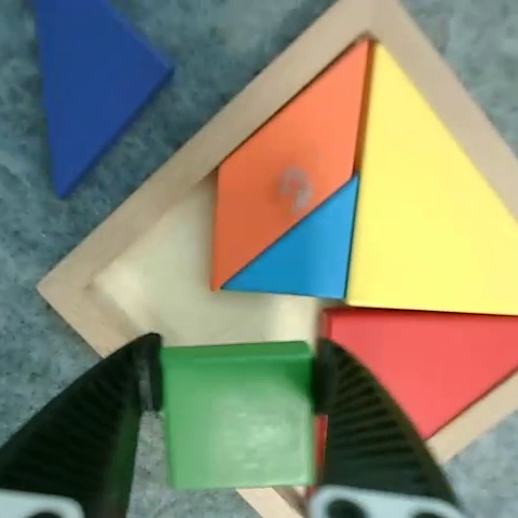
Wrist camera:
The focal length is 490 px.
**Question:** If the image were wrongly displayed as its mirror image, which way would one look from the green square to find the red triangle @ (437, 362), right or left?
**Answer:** left

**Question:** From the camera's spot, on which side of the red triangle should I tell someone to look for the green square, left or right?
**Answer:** left

